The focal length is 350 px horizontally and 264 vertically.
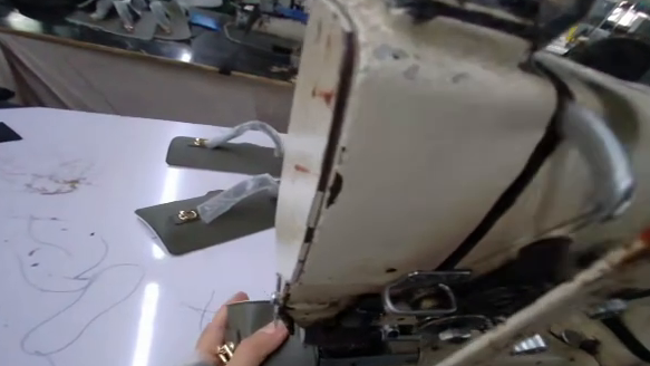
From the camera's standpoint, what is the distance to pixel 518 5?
0.226ft

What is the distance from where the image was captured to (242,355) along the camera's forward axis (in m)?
0.20

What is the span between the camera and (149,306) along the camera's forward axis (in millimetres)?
368

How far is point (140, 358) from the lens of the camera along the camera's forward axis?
0.32 meters

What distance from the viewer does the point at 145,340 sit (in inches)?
13.15

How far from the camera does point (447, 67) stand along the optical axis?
6.5 centimetres

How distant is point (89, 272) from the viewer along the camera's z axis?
1.305 feet

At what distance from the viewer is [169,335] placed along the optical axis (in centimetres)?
34.1
